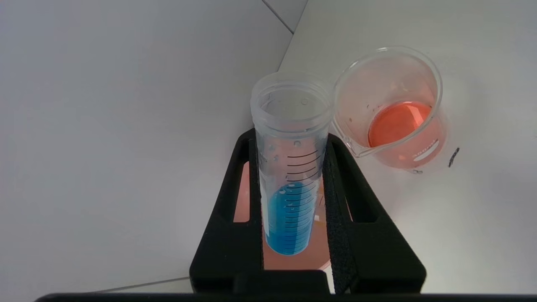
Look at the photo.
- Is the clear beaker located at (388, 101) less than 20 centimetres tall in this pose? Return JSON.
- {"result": true}
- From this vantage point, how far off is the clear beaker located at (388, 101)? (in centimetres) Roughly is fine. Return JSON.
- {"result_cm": 29}
